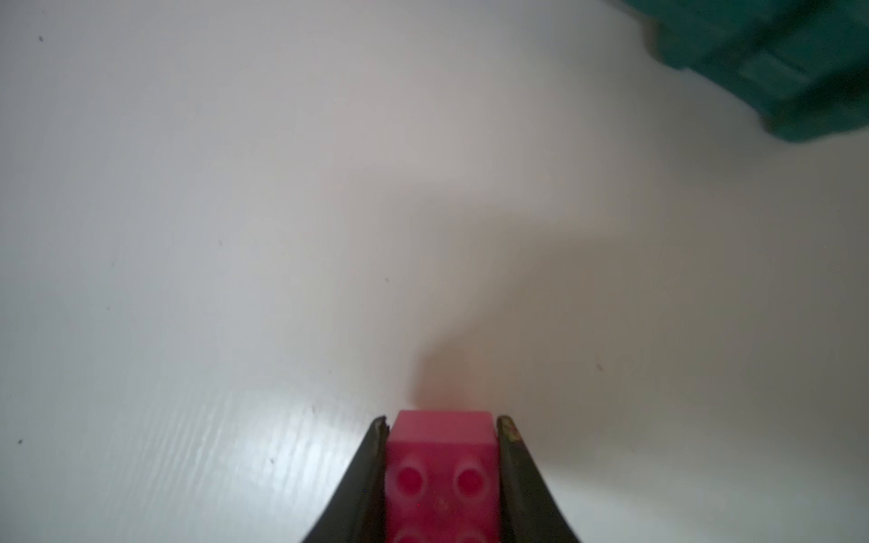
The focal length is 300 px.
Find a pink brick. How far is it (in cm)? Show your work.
Pixel: (441, 445)
Endpoints: (385, 476), (498, 476)
Span in the image = 498 - 385 = 113 px
Physical span ≈ 2.7 cm
Distance from the camera = focal length * physical span / span in the image = 300 * 2.7 / 113 = 7.2 cm
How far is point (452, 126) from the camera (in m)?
0.115
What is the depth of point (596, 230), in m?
0.114
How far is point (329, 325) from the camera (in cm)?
11.2
